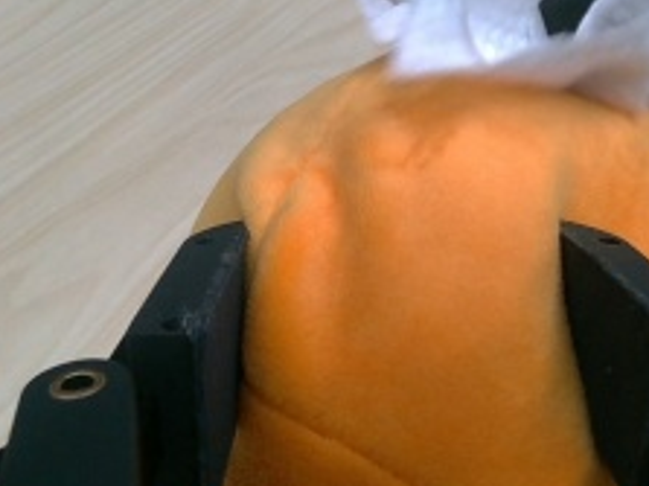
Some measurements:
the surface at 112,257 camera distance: 21.0 cm.
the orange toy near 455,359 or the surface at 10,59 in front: The orange toy near 455,359.
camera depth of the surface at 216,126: 24.7 cm.
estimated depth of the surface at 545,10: 12.3 cm.
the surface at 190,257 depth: 8.6 cm.
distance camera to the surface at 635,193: 10.0 cm.
